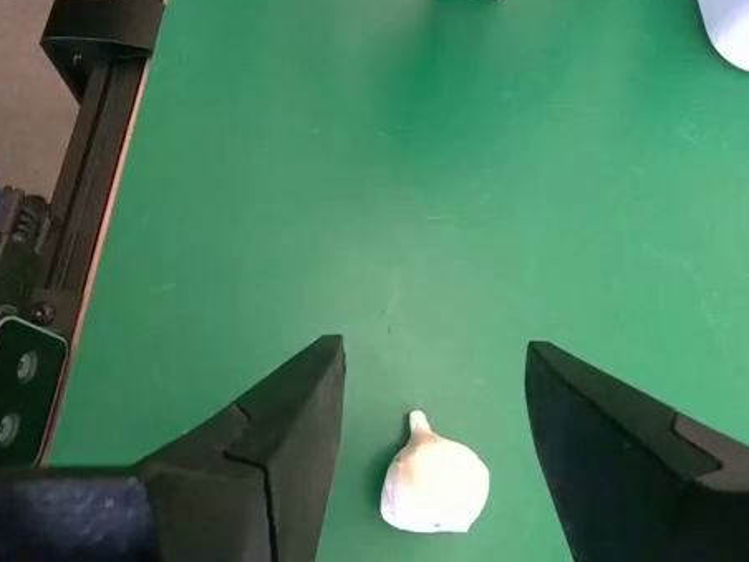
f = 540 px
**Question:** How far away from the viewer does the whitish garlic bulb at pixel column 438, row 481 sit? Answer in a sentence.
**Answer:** In camera coordinates, the whitish garlic bulb at pixel column 438, row 481 has a depth of 6.7 in.

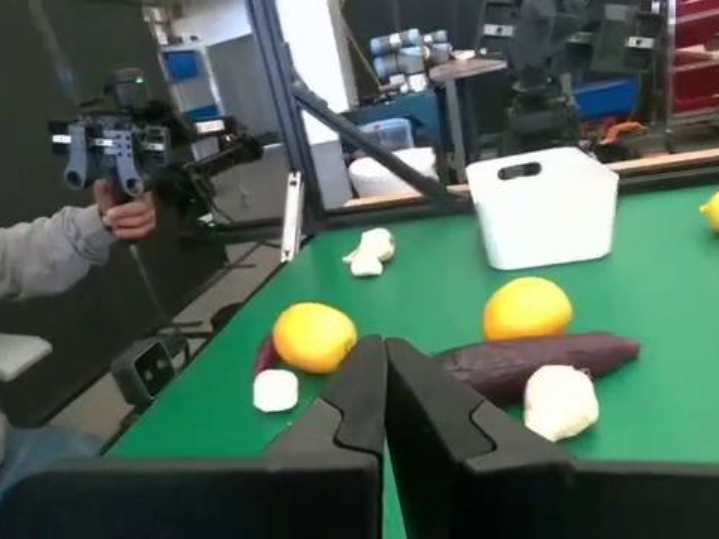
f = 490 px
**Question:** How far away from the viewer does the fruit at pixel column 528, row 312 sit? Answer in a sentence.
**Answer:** In camera coordinates, the fruit at pixel column 528, row 312 has a depth of 14.0 in.

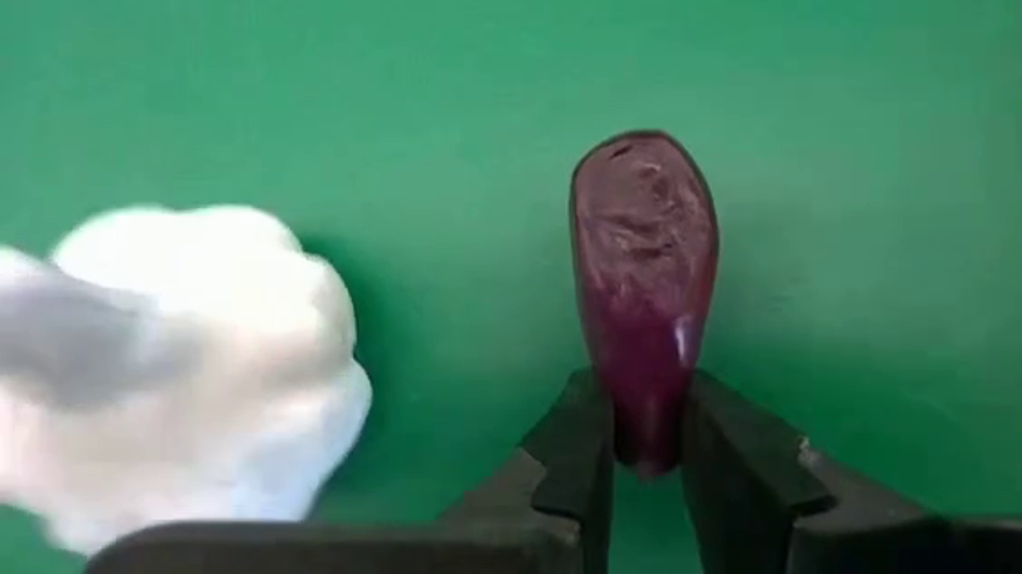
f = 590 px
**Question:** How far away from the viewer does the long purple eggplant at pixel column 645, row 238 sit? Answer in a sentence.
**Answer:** In camera coordinates, the long purple eggplant at pixel column 645, row 238 has a depth of 3.6 in.

